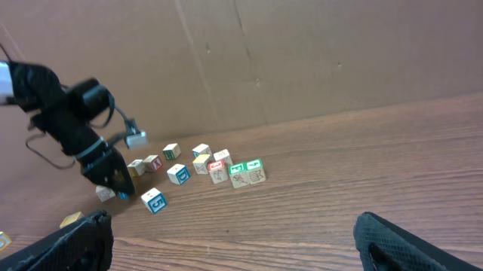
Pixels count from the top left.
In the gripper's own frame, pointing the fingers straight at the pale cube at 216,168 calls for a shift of 4.5 centimeters left and 18.1 centimeters down.
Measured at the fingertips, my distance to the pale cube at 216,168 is 37.2 centimeters.
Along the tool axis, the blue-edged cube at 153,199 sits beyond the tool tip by 27.9 centimeters.
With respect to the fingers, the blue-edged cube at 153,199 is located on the left.
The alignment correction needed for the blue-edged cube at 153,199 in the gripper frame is 15.7 centimeters left and 21.8 centimeters down.
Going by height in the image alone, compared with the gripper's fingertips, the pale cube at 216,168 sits higher.
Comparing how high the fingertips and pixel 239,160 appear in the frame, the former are lower.
